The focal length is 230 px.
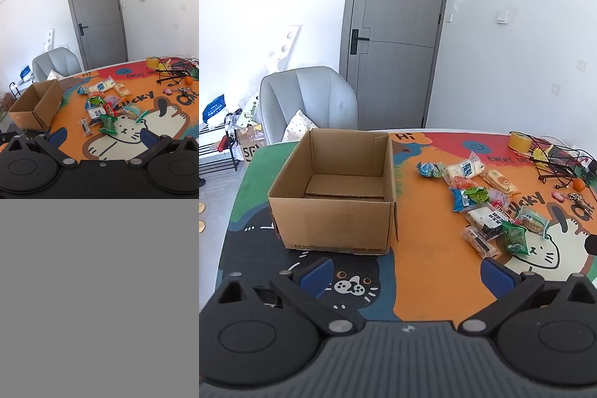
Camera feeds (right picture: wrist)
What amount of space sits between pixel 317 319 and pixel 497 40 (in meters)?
1.575

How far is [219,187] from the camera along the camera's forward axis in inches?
56.99

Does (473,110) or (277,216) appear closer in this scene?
(277,216)

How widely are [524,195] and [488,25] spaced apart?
1330 millimetres

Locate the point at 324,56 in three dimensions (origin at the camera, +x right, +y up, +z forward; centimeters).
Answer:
(-60.9, 115.8, 151.7)

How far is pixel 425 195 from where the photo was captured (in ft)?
1.406

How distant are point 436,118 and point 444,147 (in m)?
1.515

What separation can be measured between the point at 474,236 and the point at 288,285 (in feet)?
0.970

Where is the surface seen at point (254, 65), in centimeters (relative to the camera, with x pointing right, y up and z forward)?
(-117.1, 109.2, 133.6)

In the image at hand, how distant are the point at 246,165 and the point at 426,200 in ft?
5.722

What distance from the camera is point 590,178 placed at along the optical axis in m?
0.633

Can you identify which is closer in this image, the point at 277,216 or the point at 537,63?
the point at 277,216

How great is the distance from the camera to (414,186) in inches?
17.63

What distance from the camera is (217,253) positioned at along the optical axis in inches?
39.86

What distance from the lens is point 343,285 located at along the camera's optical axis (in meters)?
0.265

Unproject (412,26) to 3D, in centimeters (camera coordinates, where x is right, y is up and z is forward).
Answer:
(11.0, 149.0, 155.0)

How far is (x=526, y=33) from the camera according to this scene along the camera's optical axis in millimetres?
837

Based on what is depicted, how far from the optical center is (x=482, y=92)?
4.364 feet

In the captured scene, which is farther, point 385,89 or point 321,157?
point 385,89

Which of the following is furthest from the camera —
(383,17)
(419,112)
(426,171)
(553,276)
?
(419,112)

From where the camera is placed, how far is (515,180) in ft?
1.698

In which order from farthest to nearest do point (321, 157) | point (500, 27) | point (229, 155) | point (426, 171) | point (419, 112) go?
point (419, 112) > point (229, 155) > point (500, 27) > point (426, 171) > point (321, 157)

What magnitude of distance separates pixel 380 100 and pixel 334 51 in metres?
0.632
